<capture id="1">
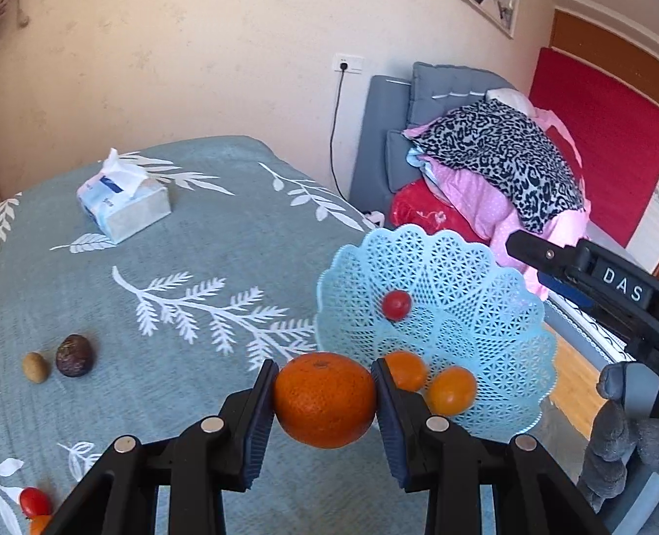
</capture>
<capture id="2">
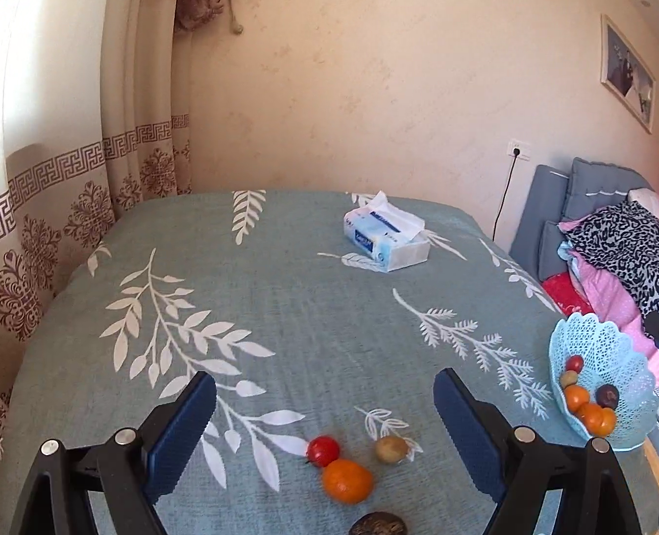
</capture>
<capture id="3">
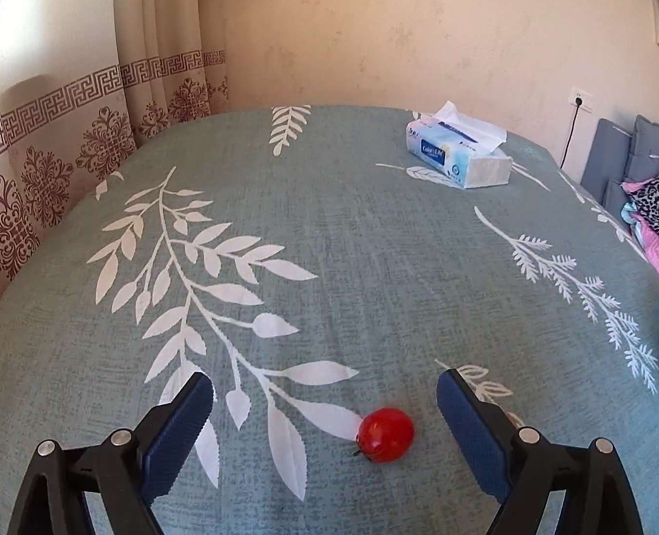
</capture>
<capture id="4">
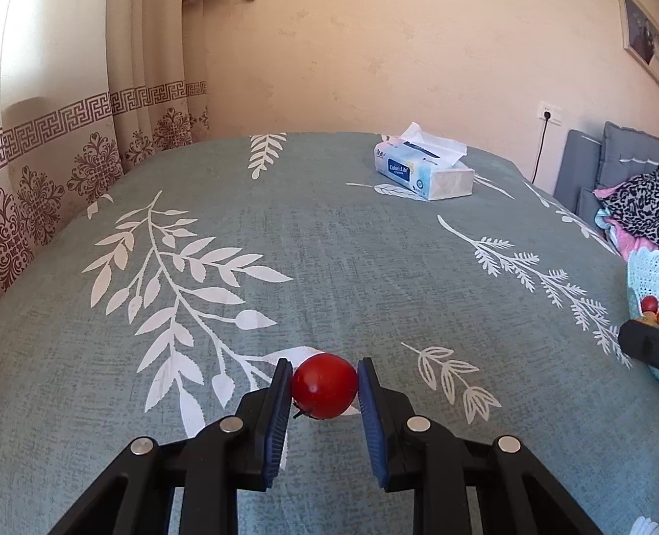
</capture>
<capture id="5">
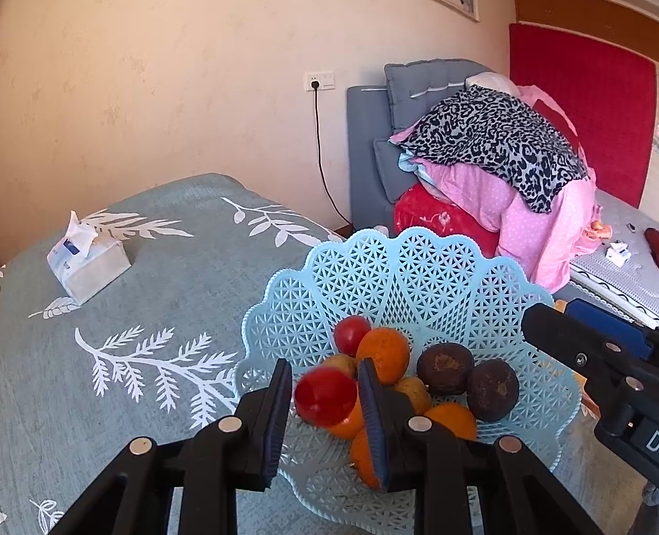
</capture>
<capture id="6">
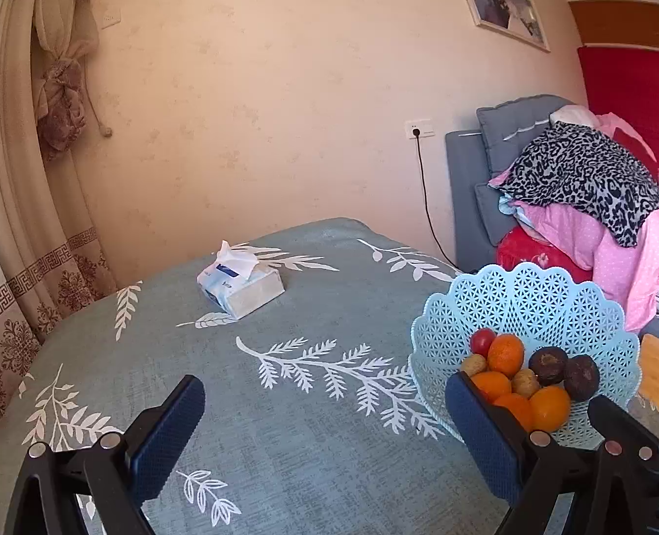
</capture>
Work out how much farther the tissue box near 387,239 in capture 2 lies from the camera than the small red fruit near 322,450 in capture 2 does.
24.1 cm.
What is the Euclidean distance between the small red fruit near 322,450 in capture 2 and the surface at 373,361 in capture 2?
12.8 cm.
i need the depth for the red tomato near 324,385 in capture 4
10.6 cm.
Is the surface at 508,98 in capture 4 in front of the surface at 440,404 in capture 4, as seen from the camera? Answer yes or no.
No.
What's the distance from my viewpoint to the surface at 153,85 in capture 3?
45.4 cm.
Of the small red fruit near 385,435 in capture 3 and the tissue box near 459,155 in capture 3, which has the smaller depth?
The small red fruit.
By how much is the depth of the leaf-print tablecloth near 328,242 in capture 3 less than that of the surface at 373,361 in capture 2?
6.8 cm.
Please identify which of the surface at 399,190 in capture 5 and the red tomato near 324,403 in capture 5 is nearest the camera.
The red tomato near 324,403 in capture 5.
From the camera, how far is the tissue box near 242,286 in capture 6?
41.2 cm.
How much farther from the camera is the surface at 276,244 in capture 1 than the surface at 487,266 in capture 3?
11.1 cm.
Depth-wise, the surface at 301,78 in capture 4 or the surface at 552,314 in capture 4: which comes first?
The surface at 552,314 in capture 4.
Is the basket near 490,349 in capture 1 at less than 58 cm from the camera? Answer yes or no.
Yes.
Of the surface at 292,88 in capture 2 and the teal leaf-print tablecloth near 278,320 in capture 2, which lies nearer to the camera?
The teal leaf-print tablecloth near 278,320 in capture 2.
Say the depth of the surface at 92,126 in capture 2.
38.1 cm.
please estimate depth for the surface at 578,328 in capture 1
90.4 cm.
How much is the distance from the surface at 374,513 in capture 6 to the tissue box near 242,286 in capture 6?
33.1 cm.
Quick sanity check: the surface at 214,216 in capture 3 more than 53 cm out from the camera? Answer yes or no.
No.
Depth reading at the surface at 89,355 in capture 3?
15.3 cm.
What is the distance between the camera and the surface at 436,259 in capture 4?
27.2 cm.
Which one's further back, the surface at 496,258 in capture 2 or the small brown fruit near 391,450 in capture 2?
The surface at 496,258 in capture 2.
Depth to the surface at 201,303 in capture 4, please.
21.5 cm.
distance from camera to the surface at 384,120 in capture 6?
130.3 cm.
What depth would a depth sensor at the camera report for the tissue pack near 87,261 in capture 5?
27.1 cm.
